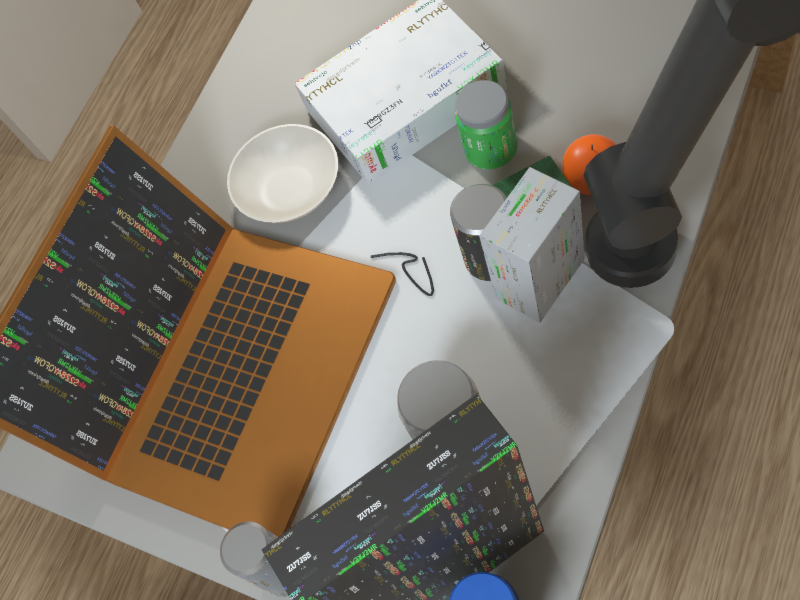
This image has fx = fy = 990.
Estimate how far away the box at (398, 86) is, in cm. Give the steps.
True span ≈ 23.1 cm
Edge pixels: (328, 135), (476, 34)
Apparent span = √((476 - 328)² + (135 - 34)²) = 179 px
Depth = focal length × true span / apparent span = 990 × 23.1 / 179 = 127.8 cm
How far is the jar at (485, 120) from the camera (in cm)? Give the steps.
True span ≈ 11.3 cm
Edge pixels: (476, 82), (497, 167)
Apparent span = √((497 - 476)² + (167 - 82)²) = 88 px
Depth = focal length × true span / apparent span = 990 × 11.3 / 88 = 127.1 cm
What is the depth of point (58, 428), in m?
1.108
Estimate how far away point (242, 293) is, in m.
1.237
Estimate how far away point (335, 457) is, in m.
1.131
